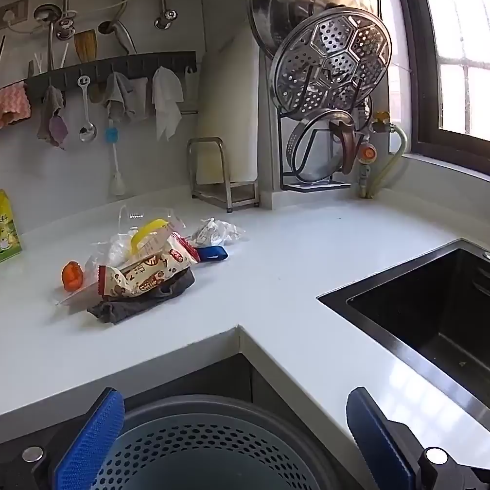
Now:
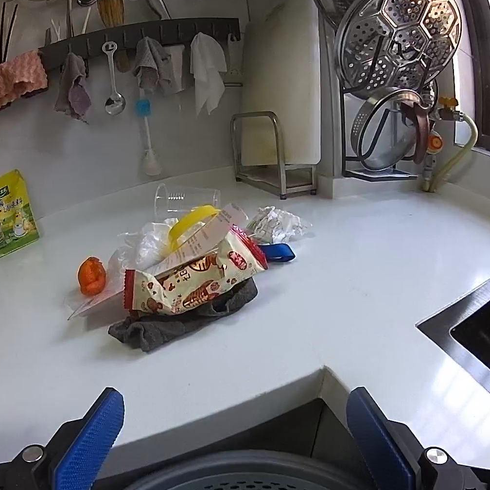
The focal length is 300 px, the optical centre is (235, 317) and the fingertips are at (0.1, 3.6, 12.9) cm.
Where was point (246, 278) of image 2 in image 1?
[183, 268]
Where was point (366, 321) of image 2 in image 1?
[277, 297]
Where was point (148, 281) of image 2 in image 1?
[115, 273]
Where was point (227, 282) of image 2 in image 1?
[169, 271]
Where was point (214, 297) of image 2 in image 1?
[160, 282]
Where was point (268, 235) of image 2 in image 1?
[207, 240]
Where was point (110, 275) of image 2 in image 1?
[86, 275]
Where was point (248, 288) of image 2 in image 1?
[186, 277]
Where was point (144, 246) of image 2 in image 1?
[112, 251]
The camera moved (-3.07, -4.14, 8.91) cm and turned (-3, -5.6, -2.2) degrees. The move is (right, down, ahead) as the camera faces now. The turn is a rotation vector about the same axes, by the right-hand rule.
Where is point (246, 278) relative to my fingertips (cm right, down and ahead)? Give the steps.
Same point in image 1: (183, 268)
Lens distortion: small
With the camera's turn undone = (183, 268) rotated by (3, 5.6, 2.2) degrees = (215, 251)
Parallax in x = 215 - 246 = -31 px
Pixels from centre = 215 - 235 = -20 px
Depth = (focal length * move right - pixels from centre * move ahead) / parallax = (300 * (-3.07) - (-20) * 8.91) / (-31) = (-921 - (-178.2)) / (-31) = -742.8 / (-31) = 24.0 cm
Right of the camera = (x - centre x) * depth / focal length = (246 - 235) * 24.0 / 300 = 0.9 cm
Down from the camera = (y - centre y) * depth / focal length = (278 - 317) * 24.0 / 300 = -3.1 cm
Offset = (right, down, depth) - fingertips = (0.9, -3.1, 24.0) - (0.1, 3.6, 12.9) = (0.8, -6.7, 11.1) cm
Between the fingers? no
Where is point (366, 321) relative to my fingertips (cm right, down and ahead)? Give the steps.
Same point in image 1: (277, 297)
Lens distortion: too large to triangulate
Depth ~ 23.5 cm
Right of the camera ~ 11.0 cm
Down from the camera ~ 0.3 cm
Offset = (right, down, depth) - fingertips = (11.0, 0.3, 23.5) - (0.1, 3.6, 12.9) = (10.9, -3.3, 10.6) cm
Between the fingers? no
